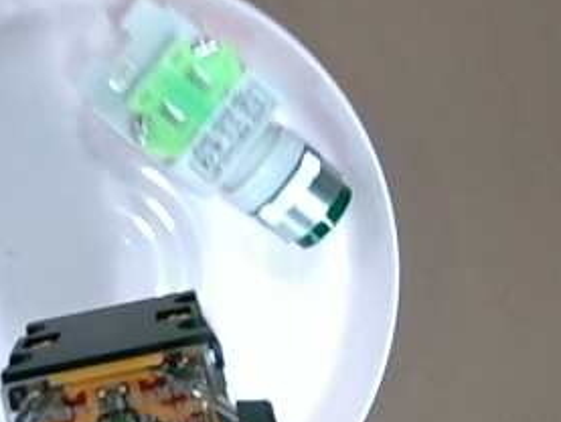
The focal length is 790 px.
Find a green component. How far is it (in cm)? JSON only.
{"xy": [193, 78], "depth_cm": 21.1}
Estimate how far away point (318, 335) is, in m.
0.246
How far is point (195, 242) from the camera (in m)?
0.243
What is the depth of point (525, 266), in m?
0.262
